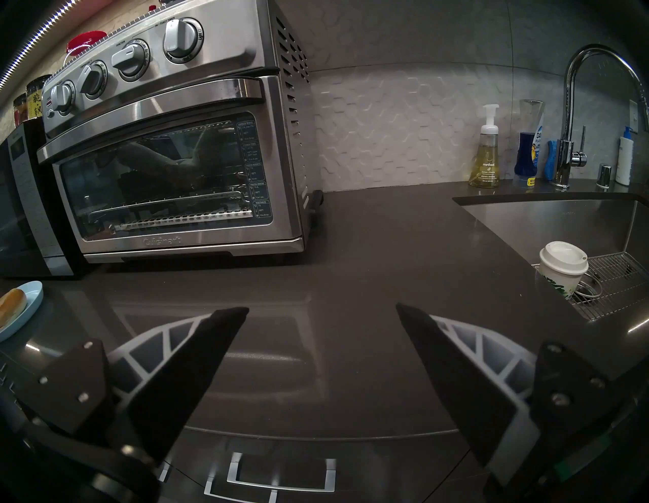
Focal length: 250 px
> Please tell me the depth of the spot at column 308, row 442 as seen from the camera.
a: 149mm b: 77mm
a
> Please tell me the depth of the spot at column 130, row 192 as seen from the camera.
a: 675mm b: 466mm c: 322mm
c
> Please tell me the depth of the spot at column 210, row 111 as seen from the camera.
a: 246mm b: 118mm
a
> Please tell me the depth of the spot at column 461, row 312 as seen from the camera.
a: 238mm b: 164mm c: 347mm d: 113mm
a
